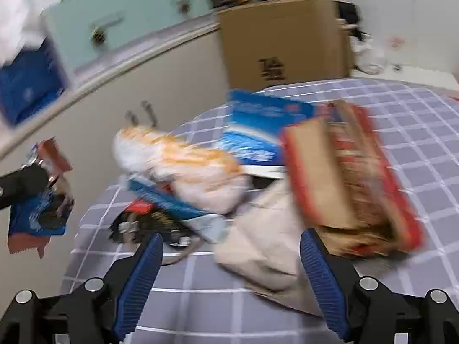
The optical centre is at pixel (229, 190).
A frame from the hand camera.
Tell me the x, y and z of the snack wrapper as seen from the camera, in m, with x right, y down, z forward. (-0.127, 0.030, 0.136)
